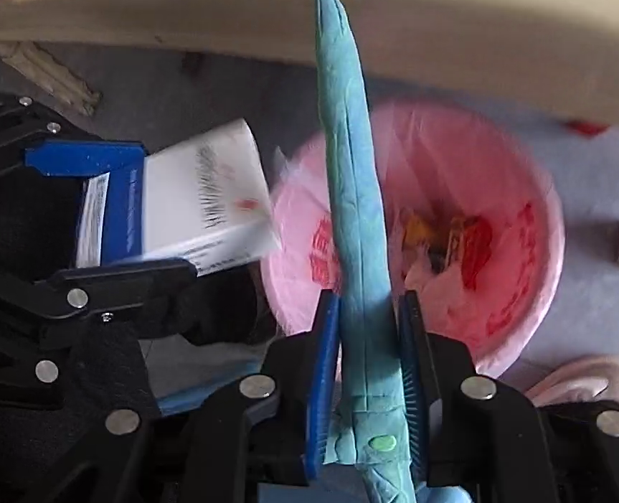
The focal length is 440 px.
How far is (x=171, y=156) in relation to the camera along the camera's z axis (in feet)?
0.605

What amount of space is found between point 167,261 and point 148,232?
20 mm

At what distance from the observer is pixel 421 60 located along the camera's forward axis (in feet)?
0.785

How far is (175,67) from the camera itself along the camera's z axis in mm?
900

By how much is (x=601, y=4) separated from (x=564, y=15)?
21mm

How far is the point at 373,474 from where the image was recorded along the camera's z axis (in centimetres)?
11.8

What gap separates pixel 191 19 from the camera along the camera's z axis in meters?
0.281

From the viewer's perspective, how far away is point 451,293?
0.502m

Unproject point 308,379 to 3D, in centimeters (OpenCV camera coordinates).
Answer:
(-0.1, 2.8, 9.3)

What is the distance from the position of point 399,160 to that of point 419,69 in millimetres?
204

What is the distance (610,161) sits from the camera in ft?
1.771

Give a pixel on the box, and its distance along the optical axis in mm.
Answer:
[194, 205], 168 mm

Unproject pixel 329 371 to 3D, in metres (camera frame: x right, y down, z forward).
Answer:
(0.004, 0.028, 0.101)

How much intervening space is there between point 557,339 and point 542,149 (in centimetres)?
28.4

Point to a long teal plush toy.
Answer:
[352,155]

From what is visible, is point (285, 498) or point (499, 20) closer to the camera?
point (499, 20)

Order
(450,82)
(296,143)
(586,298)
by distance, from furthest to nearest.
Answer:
(296,143) > (586,298) > (450,82)

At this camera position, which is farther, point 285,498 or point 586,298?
point 586,298

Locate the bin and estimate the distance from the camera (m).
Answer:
[524,184], 0.343 m

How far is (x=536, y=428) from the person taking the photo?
6.8 centimetres
